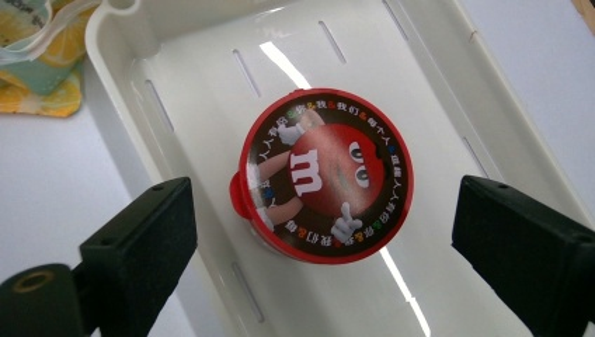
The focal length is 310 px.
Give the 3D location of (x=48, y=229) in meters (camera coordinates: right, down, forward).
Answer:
(-0.126, 0.031, 0.154)

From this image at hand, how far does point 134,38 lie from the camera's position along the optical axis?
162 mm

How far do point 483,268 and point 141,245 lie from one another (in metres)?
0.09

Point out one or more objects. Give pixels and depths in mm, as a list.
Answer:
- slotted tray [174,106]: 178 mm
- bag [35,63]: 141 mm

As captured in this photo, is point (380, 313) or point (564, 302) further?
point (380, 313)

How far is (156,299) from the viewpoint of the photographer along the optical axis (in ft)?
0.23

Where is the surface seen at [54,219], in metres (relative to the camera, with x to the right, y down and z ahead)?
(-0.124, 0.026, 0.155)

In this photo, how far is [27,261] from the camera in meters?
0.15

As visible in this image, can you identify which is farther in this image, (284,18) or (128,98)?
(284,18)

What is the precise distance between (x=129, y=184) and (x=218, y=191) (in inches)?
1.86

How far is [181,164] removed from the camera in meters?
0.17

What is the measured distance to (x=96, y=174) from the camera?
0.535 feet

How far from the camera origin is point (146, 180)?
167 mm

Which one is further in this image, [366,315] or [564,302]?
[366,315]

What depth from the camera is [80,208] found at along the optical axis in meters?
0.16

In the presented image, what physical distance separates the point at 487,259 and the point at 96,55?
171 mm

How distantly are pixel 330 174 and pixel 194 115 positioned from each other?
4.28 inches

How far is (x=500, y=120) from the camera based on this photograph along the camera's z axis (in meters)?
0.19
